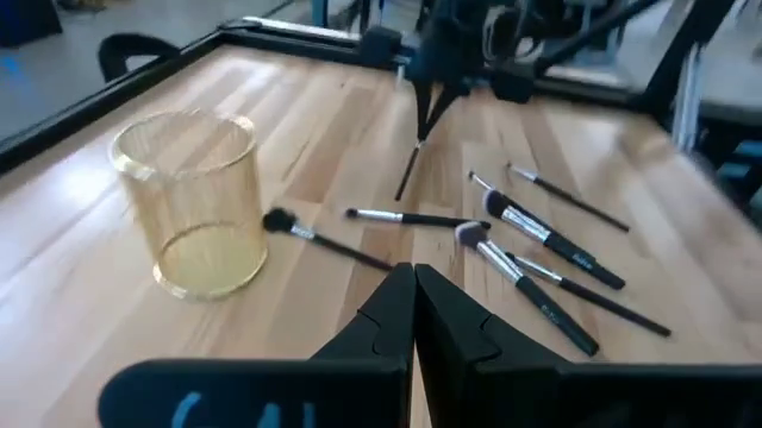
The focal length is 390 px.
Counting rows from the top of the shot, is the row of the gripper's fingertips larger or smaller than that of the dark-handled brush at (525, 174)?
larger
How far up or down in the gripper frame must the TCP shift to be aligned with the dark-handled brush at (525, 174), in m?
0.046 meters down
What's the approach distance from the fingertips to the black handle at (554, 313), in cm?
14.2 centimeters
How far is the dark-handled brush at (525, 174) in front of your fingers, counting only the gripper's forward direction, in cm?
33.0 centimeters
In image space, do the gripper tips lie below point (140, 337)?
no
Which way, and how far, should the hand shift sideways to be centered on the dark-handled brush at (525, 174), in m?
0.148 meters right
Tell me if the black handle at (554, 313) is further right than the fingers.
yes
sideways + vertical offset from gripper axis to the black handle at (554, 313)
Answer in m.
0.113 meters right, 0.104 meters down
